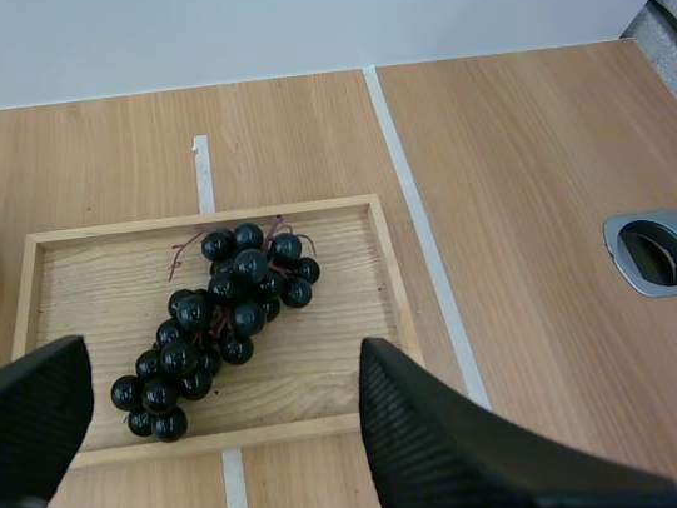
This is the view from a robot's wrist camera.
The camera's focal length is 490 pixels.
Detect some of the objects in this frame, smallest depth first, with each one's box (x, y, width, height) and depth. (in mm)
black grape bunch: [111, 216, 209, 226]; 291 mm
wooden tray: [13, 195, 407, 272]; 348 mm

